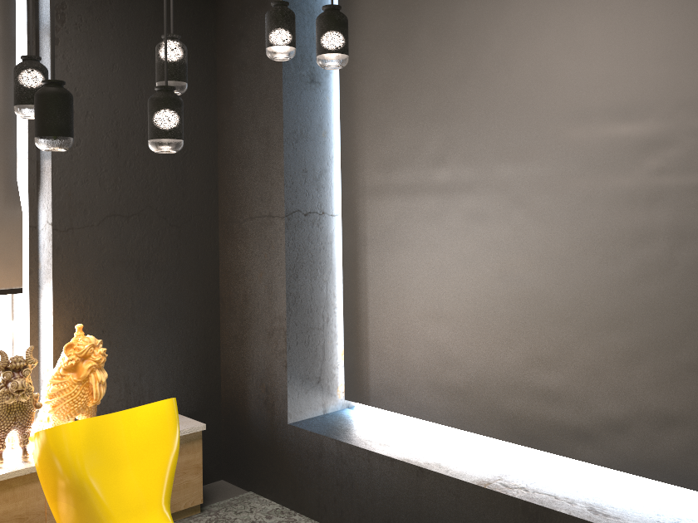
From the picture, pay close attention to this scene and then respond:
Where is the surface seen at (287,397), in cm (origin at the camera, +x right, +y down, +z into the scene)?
(-36, 79, 437)

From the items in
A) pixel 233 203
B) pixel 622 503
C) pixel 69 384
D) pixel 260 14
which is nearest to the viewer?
pixel 622 503

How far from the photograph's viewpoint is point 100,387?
3.75 metres

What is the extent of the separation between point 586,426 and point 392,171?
5.55 feet

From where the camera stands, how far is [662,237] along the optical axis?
3168mm

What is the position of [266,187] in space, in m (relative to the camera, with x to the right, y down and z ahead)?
(-0.50, -0.45, 4.40)

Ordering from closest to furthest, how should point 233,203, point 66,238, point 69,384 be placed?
point 69,384, point 66,238, point 233,203

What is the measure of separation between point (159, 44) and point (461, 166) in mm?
1776

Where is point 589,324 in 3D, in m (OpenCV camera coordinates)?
(1.09, 0.28, 3.44)

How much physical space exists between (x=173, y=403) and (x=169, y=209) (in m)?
1.50

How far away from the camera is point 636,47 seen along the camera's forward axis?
125 inches

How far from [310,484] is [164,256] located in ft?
5.24

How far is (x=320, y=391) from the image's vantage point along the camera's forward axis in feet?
14.9

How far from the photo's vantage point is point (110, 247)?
14.0ft

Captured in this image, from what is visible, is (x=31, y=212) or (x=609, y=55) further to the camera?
(x=31, y=212)

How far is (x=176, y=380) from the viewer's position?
4620 millimetres

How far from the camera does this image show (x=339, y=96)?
15.0 ft

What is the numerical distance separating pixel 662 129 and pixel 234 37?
264 cm

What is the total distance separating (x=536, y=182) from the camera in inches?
141

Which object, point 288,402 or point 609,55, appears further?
point 288,402

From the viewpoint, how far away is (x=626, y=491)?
3342mm

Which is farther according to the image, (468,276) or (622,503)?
(468,276)

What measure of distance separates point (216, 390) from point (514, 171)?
2.42 meters
